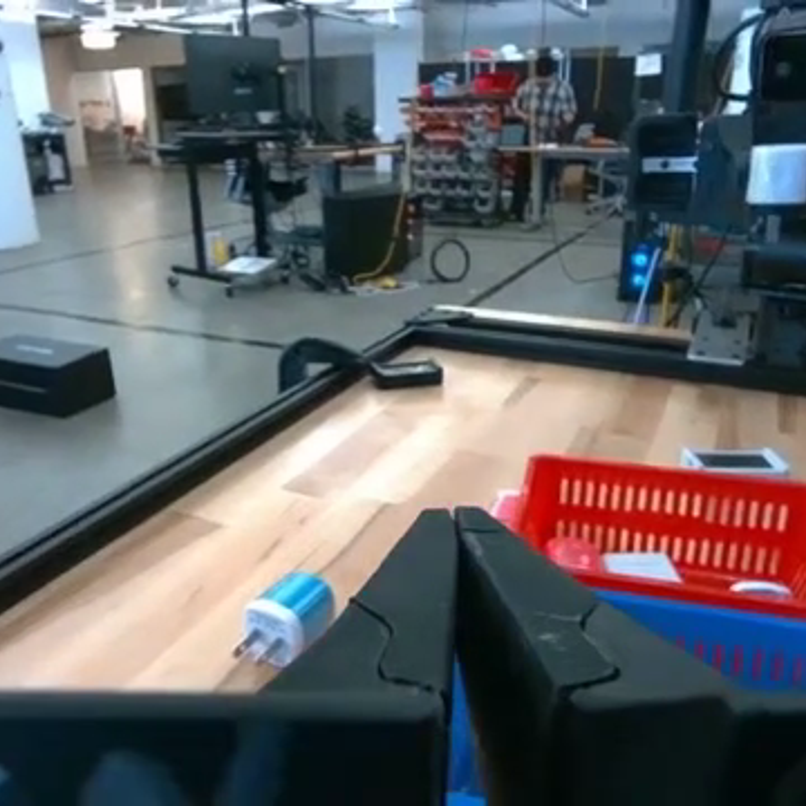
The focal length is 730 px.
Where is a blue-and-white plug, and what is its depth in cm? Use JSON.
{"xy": [285, 616], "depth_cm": 32.9}
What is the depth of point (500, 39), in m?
4.726
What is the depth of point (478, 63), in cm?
474.2
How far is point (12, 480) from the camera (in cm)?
228.5
